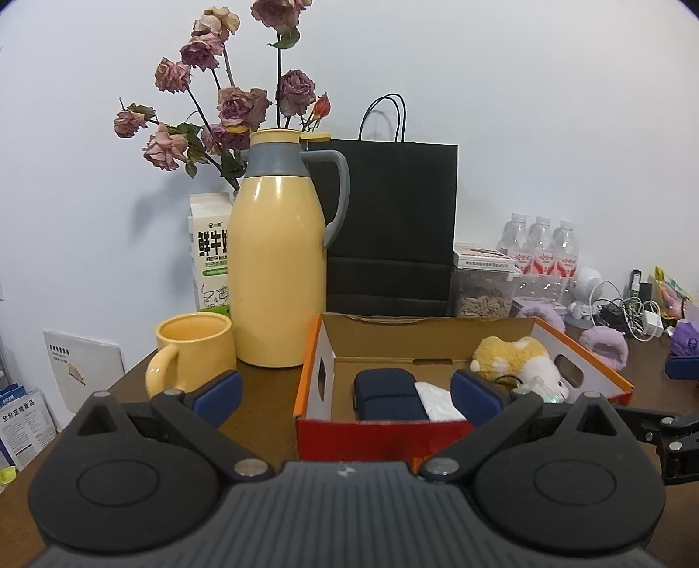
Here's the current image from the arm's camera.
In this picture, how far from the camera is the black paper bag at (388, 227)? approximately 52.5 cm
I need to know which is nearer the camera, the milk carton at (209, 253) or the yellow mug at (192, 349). the yellow mug
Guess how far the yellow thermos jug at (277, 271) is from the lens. approximately 39.2 cm
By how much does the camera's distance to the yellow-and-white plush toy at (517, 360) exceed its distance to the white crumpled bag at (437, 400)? approximately 5.7 cm
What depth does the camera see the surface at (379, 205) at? approximately 51.9 cm
